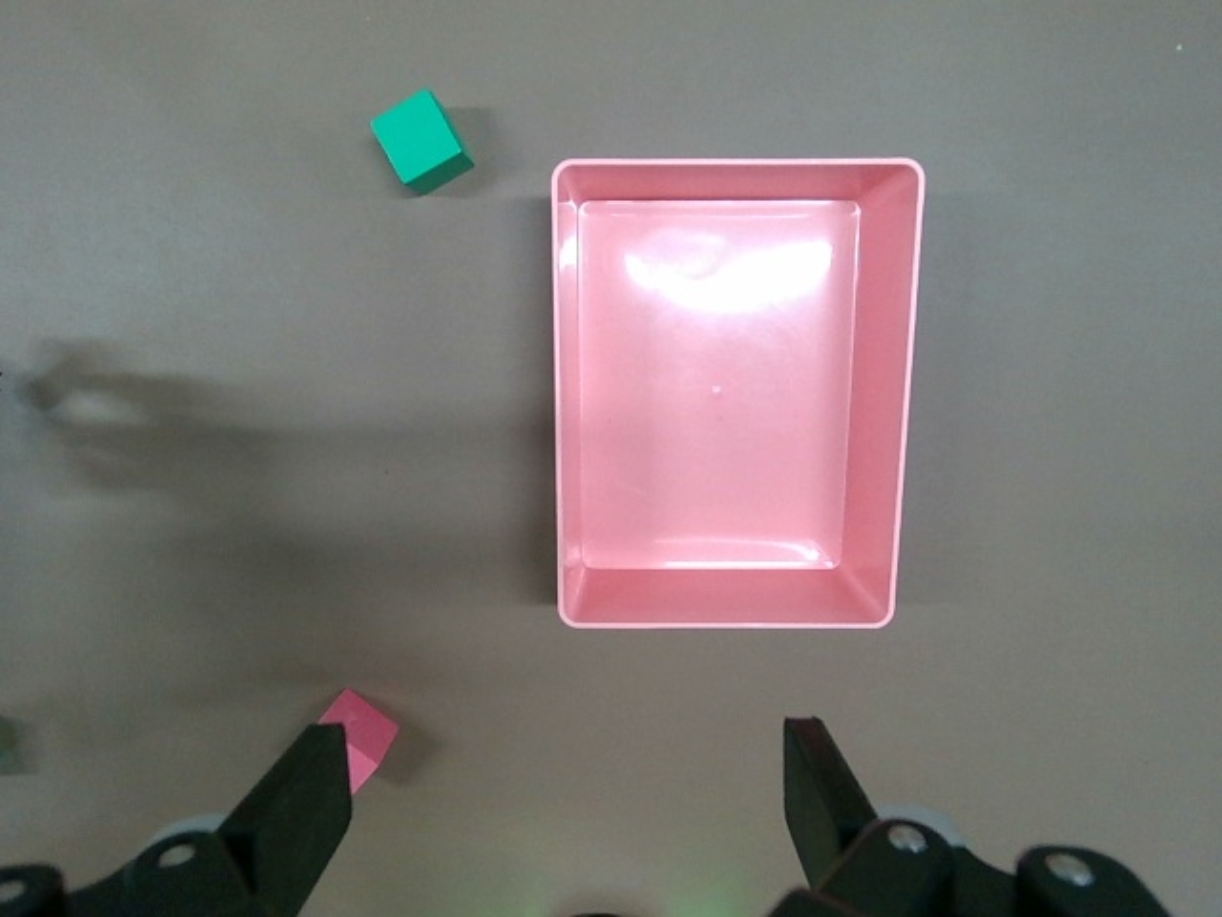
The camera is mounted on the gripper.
Q1. Estimate the green cube located at <422, 144>'s real width, not how big it looks in the image. Give it in centimeters. Digits only.
A1. 5.0

Q2. Taking depth into account, what's the distance between the pink tray located at <736, 297> and the green cube located at <422, 144> (centimeters)? Digits only.
A2. 25.7

Q3. how far away is the green cube located at <422, 144> from the camera in this shot
Give it in centimeters. Digits only.
A3. 51.9

